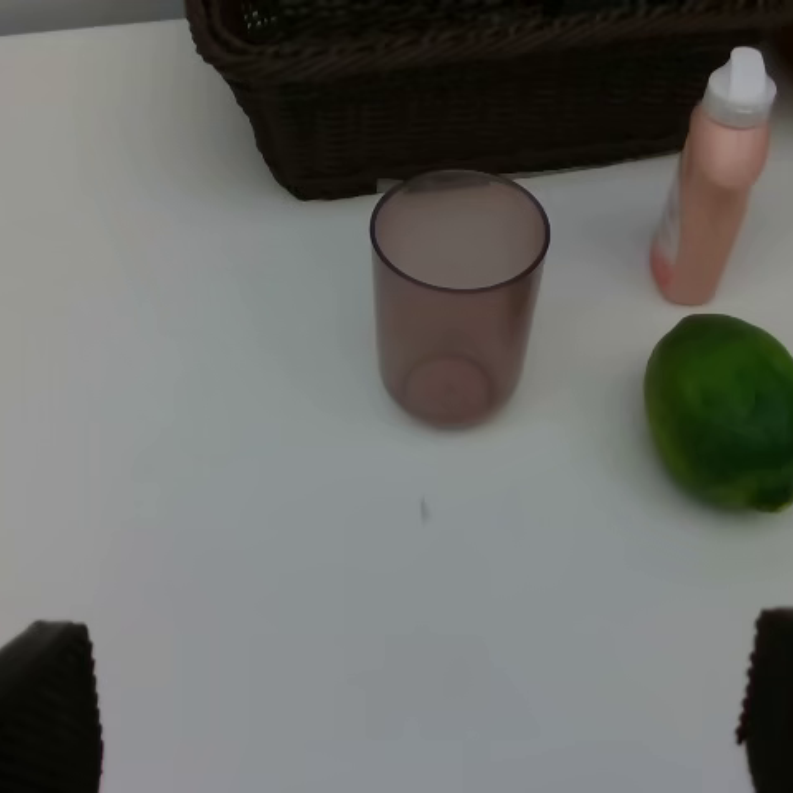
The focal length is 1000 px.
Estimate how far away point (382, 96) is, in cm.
50.2
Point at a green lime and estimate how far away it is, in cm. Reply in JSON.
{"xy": [732, 408], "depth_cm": 40.4}
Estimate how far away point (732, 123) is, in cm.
43.2
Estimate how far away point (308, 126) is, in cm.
51.7
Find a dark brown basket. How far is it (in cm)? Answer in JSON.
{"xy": [360, 91], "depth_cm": 49.7}
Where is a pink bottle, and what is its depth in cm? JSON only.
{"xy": [724, 156], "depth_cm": 43.9}
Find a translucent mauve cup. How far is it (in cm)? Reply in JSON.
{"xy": [460, 238], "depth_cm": 43.6}
